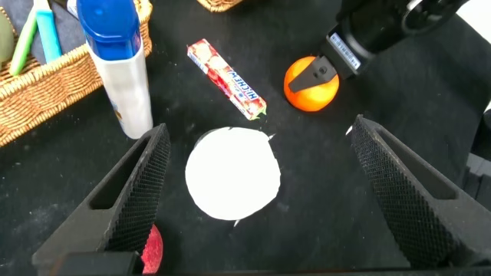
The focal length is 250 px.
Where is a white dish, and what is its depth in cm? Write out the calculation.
Location: (232, 172)
Endpoints: (187, 188), (275, 158)
Span in pixels = √((275 - 187)² + (188 - 158)²) = 93 px
True span ≈ 10.3 cm
Depth = focal length × true span / span in pixels = 250 × 10.3 / 93 = 27.7 cm
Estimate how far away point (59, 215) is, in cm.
23.8
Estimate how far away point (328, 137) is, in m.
0.357
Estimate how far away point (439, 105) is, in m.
0.448
